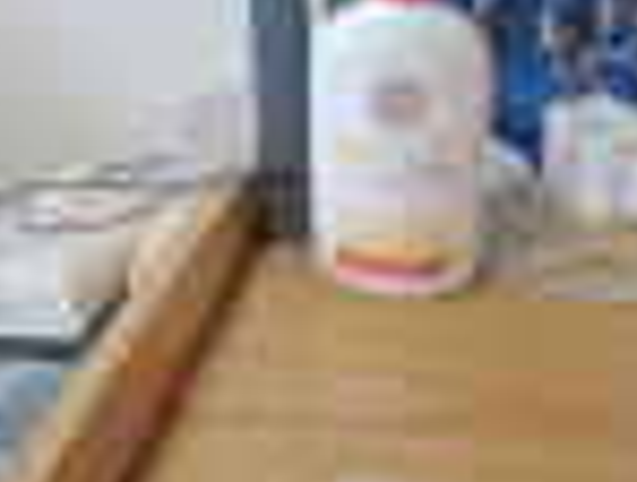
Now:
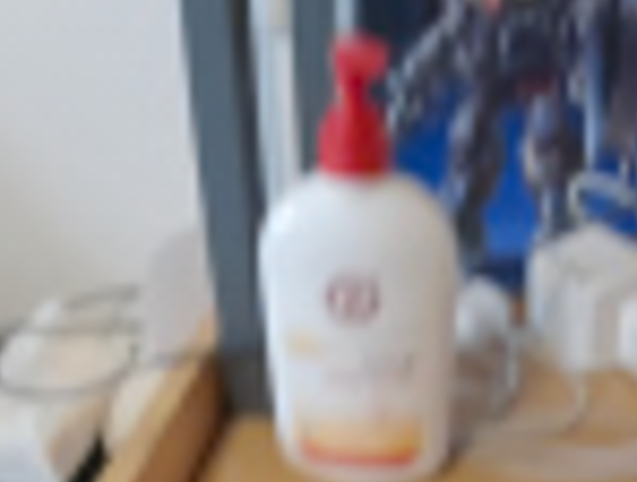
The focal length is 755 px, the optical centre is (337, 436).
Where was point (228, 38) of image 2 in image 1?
out of view
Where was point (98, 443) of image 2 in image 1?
[123, 284]
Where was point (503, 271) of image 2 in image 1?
[519, 134]
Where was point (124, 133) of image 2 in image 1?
[153, 9]
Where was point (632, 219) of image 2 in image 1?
out of view
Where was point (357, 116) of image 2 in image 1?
out of view
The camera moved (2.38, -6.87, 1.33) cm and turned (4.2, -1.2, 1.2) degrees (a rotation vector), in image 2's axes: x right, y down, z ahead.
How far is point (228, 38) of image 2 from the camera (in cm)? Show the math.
Same point in image 1: out of view, so can't triangulate
Depth ≈ 28.9 cm
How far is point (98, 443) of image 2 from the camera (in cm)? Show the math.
Same point in image 1: (123, 284)
Lens distortion: too large to triangulate
Depth ≈ 53.5 cm
